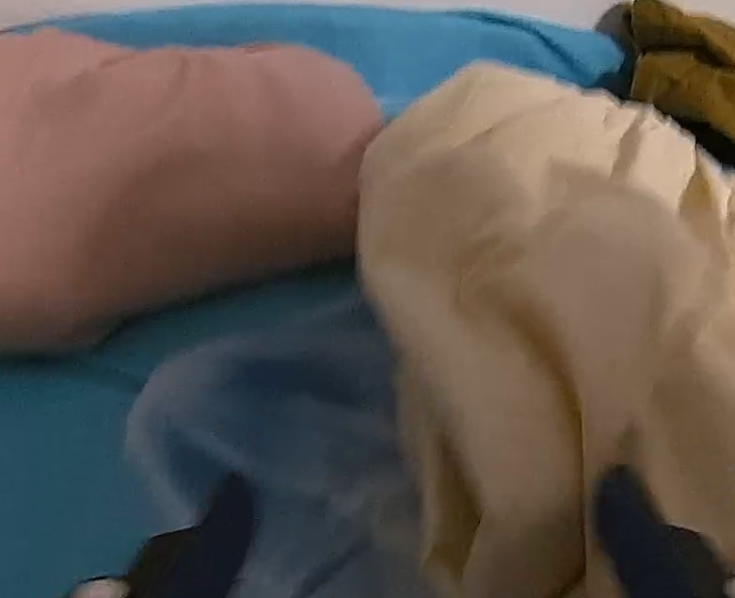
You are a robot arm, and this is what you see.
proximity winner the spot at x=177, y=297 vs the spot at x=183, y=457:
spot at x=183, y=457
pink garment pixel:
x=45, y=190
